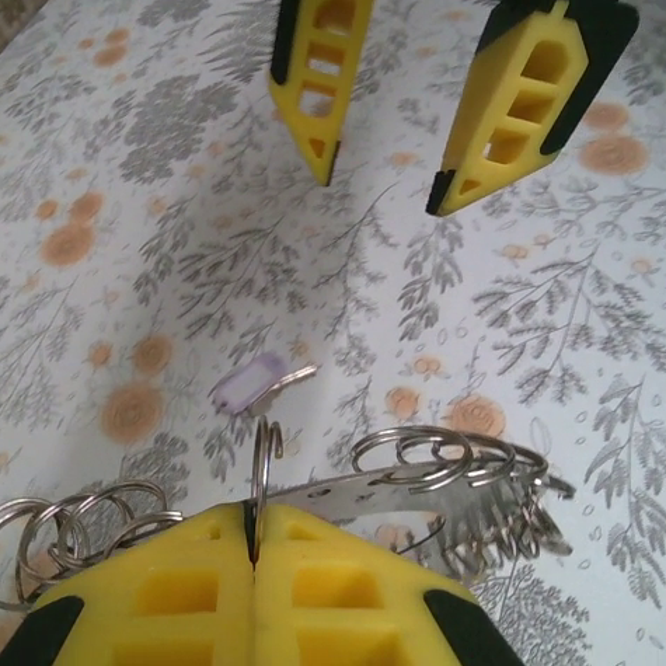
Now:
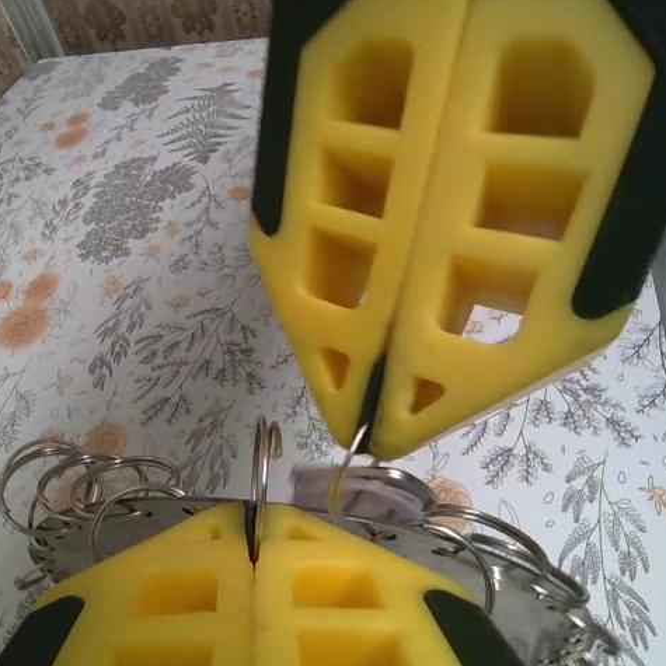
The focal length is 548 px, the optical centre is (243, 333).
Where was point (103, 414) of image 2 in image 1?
[148, 328]
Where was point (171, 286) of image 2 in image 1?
[214, 207]
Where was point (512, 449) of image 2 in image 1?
[548, 371]
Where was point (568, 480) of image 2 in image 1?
[602, 401]
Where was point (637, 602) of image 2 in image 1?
[659, 513]
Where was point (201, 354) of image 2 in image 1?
[243, 273]
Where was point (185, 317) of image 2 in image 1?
[228, 238]
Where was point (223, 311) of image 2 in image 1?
[266, 233]
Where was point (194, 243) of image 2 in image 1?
[236, 164]
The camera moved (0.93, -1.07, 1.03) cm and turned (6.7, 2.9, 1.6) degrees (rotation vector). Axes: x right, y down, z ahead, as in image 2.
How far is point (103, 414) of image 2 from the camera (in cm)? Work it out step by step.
Match in image 1: (148, 328)
Lens distortion: small
Corrected for the turn = (148, 328) rotated by (-6.7, -2.9, -1.6) degrees = (119, 396)
Disparity in y = 396 - 414 = -18 px
Pixels from centre = 396 - 333 = 63 px
Depth = (focal length × move down - pixels from centre × move ahead) / disparity = (548 × (-1.07) - 63 × 1.03) / (-18) = (-586.36 - 64.89) / (-18) = -651.25 / (-18) = 36.2 cm
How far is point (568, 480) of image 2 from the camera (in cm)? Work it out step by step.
Match in image 1: (602, 401)
Lens distortion: small
Corrected for the turn = (602, 401) rotated by (-6.7, -2.9, -1.6) degrees = (573, 454)
Disparity in y = 454 - 480 = -26 px
Pixels from centre = 454 - 333 = 121 px
Depth = (focal length × move down - pixels from centre × move ahead) / disparity = (548 × (-1.07) - 121 × 1.03) / (-26) = (-586.36 - 124.63) / (-26) = -710.99 / (-26) = 27.3 cm
